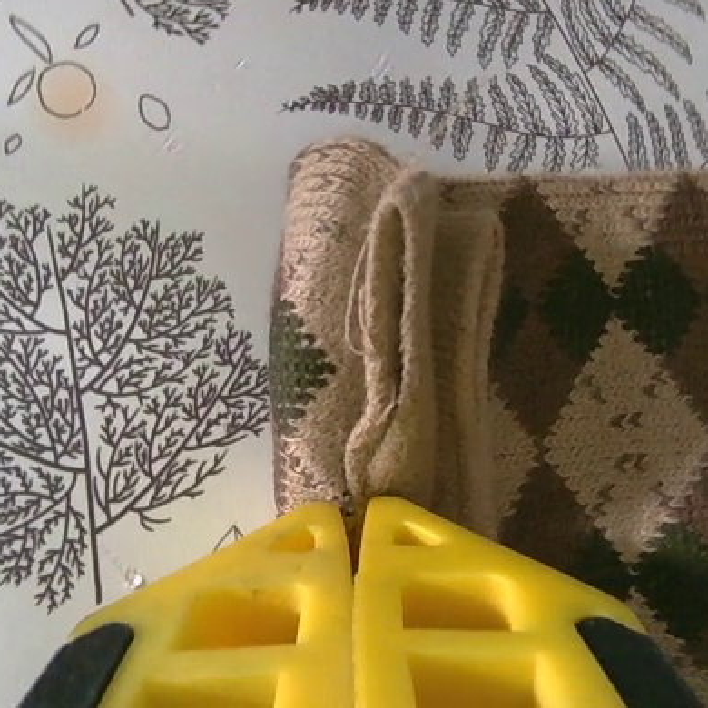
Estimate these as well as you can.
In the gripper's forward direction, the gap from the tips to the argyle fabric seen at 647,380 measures 1.9 cm.
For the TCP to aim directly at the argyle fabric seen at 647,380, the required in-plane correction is 4.4 cm right and 1.3 cm up.
